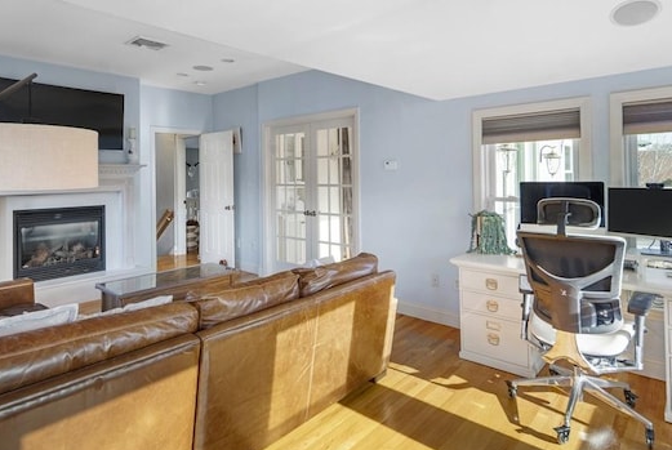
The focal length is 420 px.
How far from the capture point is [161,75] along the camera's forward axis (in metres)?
5.19

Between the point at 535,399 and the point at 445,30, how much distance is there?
223 cm

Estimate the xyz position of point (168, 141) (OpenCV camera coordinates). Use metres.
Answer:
(-3.10, -1.54, 7.66)

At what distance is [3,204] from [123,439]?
414 cm

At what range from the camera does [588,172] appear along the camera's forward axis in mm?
3175

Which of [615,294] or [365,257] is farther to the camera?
[365,257]

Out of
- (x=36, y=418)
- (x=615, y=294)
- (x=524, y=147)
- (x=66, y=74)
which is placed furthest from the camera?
(x=66, y=74)

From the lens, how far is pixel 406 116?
4.18m

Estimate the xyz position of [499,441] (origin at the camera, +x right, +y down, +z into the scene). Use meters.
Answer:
(0.83, 1.10, 2.17)

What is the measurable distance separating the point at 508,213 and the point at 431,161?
2.78 ft

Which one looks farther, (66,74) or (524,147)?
(66,74)

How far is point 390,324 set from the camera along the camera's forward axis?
279 centimetres

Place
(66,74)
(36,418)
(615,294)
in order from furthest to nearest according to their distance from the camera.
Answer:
1. (66,74)
2. (615,294)
3. (36,418)

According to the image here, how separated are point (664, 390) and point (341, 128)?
3.60m

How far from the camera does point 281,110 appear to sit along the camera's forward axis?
5318 mm

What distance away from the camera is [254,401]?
1.85m

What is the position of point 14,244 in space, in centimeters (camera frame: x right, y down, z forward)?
(-345, 21, 440)

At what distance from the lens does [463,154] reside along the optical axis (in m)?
3.81

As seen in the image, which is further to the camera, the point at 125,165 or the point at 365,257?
the point at 125,165

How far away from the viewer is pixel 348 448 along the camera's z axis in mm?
2091

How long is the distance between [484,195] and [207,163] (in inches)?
162

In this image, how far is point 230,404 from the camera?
173 cm

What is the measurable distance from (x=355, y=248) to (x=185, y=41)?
2708 mm
